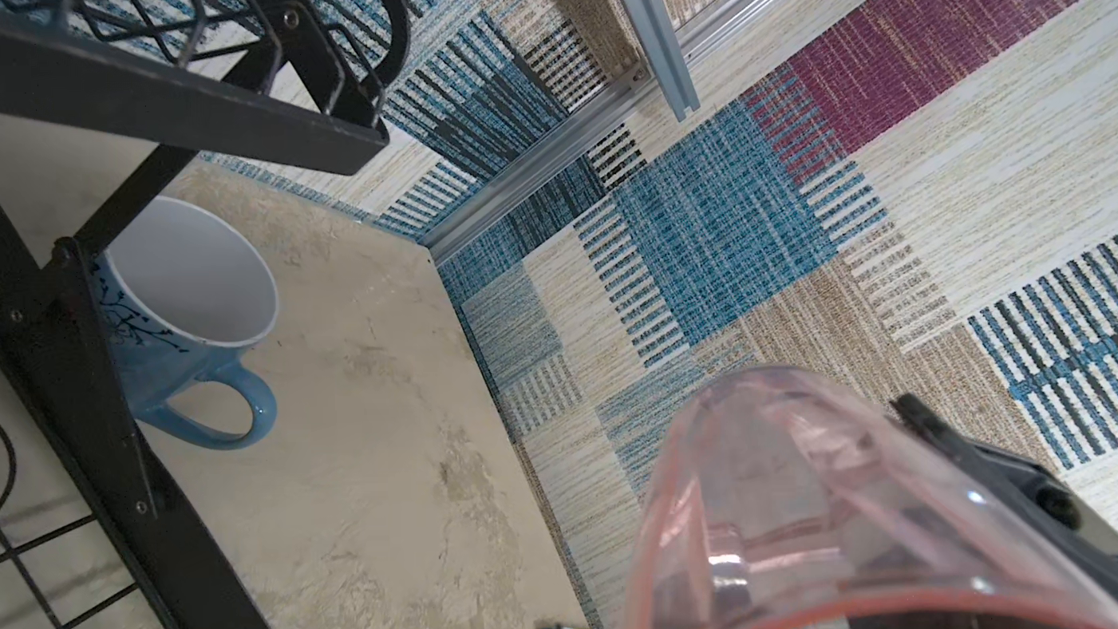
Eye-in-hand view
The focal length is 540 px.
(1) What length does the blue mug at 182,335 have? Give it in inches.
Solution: 4.7
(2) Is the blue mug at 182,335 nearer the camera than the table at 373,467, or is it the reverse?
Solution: blue mug
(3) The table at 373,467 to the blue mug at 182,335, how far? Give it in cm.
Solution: 23.2
